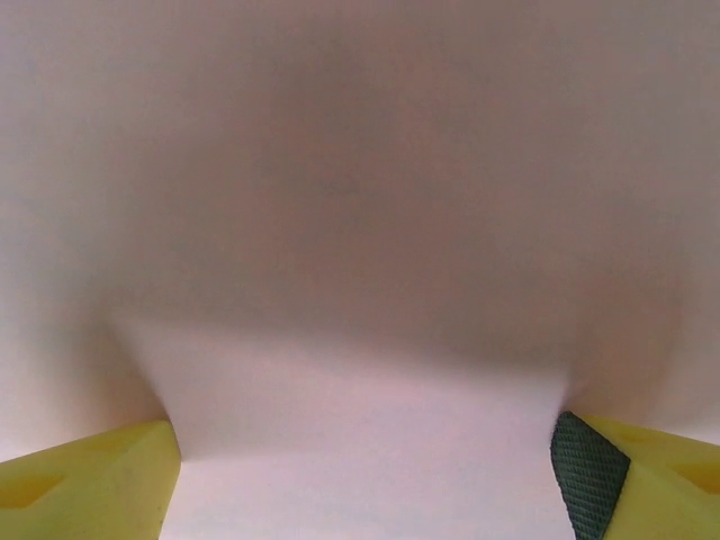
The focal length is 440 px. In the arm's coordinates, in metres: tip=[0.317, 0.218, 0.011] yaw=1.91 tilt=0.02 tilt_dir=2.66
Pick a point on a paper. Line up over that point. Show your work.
Paper: pixel (360, 169)
Where the gripper would land: (368, 435)
Gap right in the image ≈ 0.000 m
Gap up in the image ≈ 0.057 m
Image right, in the arm's axes = (cos(yaw), sin(yaw)) = (cos(1.91), sin(1.91)) = (-0.333, 0.943)
Image up, in the arm's axes = (-sin(yaw), cos(yaw)) = (-0.943, -0.333)
Move = gap right × image right + gap up × image up = 0.000 × (-0.333, 0.943) + 0.057 × (-0.943, -0.333) = (-0.054, -0.019) m
Goal = tip + move = (0.317, 0.218) + (-0.054, -0.019) = (0.263, 0.199) m
Distance to move = √((-0.054)² + (-0.019)²) = 0.057 m
Lined up already (within 0.02 m)? 0.057 ≥ 0.02, so no
